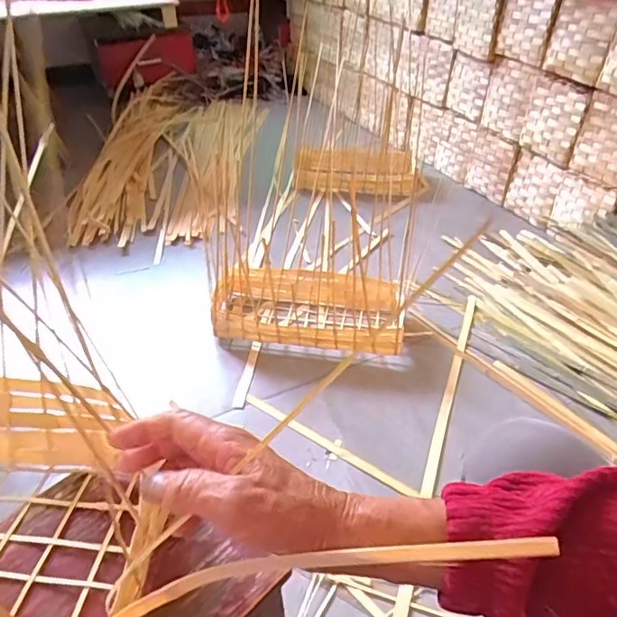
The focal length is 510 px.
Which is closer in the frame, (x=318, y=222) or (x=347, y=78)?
(x=318, y=222)

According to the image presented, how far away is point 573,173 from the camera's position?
1.40 meters

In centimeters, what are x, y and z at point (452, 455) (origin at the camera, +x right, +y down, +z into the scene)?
(26.3, 27.0, 93.8)

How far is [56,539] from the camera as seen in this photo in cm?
43.0

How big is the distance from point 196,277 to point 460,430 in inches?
30.01

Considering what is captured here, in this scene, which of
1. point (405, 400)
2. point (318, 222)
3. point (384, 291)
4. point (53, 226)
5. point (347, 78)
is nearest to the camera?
point (405, 400)

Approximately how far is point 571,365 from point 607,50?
0.80 meters

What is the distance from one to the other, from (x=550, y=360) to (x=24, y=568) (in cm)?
103.6

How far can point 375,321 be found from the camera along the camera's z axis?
1215mm

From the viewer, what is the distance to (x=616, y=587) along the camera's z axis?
25.5cm

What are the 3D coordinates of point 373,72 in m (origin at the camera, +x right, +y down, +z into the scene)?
(0.263, -0.947, 2.060)

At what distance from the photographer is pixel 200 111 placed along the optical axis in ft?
8.11

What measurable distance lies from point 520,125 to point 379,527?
4.984 ft

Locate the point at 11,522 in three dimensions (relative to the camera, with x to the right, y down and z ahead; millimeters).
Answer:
(-260, 187, 449)

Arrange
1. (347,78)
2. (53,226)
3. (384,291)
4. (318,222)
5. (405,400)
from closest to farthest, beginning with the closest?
(405,400) → (384,291) → (53,226) → (318,222) → (347,78)

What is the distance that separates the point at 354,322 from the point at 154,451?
894mm

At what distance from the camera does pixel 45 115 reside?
1858 mm

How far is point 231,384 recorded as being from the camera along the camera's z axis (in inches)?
43.62

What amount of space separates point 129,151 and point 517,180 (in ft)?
4.62

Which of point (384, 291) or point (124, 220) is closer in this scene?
point (384, 291)

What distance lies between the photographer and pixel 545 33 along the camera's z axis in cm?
136.2

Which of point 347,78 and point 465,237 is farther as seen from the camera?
point 347,78

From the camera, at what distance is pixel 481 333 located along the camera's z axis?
1193mm
